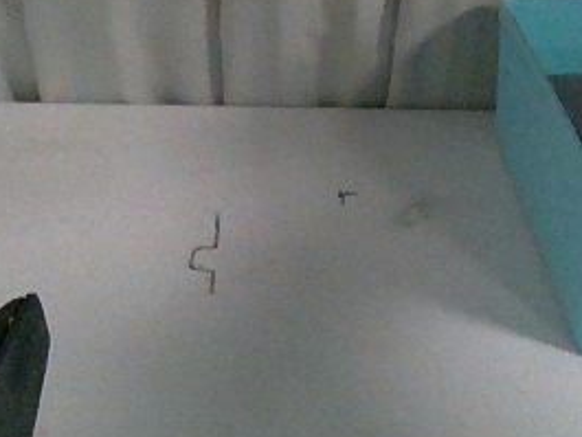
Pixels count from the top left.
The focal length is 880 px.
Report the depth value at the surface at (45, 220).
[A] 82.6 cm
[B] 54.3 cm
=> [B] 54.3 cm
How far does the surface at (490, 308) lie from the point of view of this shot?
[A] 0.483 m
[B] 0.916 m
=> [A] 0.483 m
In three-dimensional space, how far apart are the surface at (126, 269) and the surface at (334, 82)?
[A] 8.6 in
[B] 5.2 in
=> [A] 8.6 in
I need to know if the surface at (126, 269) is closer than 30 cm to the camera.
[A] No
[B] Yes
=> [A] No
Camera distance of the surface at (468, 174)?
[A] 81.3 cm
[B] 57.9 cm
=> [B] 57.9 cm
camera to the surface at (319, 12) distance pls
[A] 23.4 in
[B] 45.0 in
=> [A] 23.4 in
